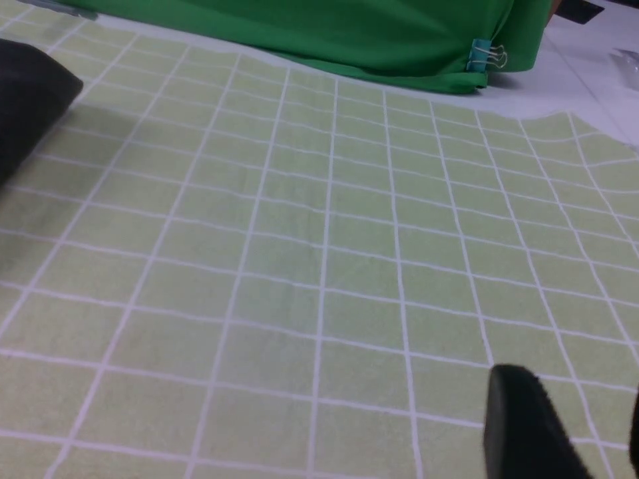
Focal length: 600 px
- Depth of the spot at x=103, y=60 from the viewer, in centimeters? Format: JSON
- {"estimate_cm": 53.0}
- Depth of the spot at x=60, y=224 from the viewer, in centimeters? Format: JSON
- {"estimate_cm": 35.3}
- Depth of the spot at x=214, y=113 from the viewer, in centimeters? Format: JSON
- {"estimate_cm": 48.9}
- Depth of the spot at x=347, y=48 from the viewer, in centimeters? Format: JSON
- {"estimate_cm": 61.6}
